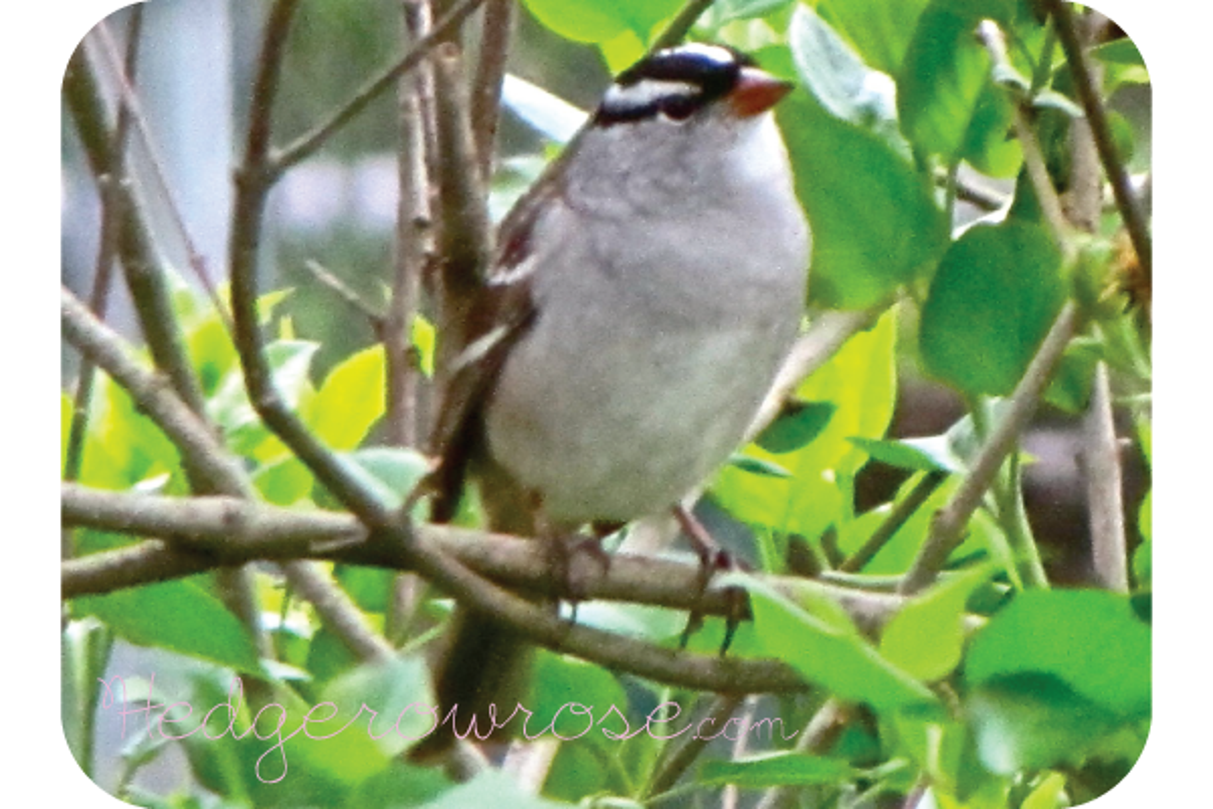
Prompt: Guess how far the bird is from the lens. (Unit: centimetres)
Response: 44.2 cm

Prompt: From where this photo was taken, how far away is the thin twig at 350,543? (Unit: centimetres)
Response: 37.6 cm

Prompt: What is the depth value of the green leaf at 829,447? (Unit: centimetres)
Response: 43.7 cm

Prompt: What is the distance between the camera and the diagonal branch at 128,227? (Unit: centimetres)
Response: 39.4 cm

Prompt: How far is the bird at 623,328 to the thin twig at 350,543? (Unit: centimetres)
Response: 8.9 cm

